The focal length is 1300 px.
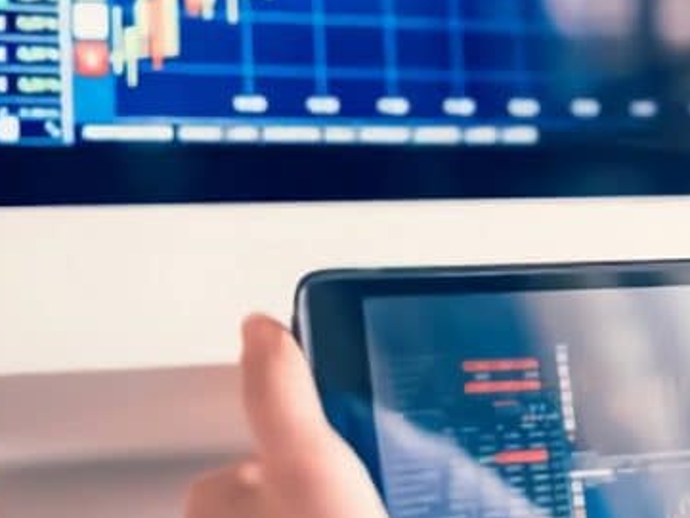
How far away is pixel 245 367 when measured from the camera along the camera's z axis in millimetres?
419

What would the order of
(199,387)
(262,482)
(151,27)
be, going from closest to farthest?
1. (262,482)
2. (151,27)
3. (199,387)

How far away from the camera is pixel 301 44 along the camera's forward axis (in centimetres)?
61

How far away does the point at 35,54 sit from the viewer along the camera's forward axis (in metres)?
0.55

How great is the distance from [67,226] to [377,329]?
17 cm

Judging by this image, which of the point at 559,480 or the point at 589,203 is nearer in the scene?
the point at 559,480

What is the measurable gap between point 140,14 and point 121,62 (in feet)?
0.08

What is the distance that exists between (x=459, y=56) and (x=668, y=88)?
12cm

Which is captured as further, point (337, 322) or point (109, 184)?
point (109, 184)

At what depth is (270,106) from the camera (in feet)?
1.96

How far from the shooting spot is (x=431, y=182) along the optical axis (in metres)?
0.62

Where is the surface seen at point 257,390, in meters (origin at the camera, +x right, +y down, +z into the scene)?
(-0.03, 0.04, 0.41)

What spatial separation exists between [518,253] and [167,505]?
21 centimetres

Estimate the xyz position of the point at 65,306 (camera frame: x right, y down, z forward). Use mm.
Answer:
(-116, 19, 552)

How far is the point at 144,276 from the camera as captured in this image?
0.56 meters

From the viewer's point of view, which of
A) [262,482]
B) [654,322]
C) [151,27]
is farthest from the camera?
[151,27]

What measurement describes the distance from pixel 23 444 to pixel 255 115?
0.24 meters

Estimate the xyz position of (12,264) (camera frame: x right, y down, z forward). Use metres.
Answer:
(-0.14, 0.00, 0.54)

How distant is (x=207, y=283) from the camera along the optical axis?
57cm

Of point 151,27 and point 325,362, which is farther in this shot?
point 151,27

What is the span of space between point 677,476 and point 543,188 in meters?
0.22

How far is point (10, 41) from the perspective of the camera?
551 millimetres

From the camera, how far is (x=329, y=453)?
1.29 feet
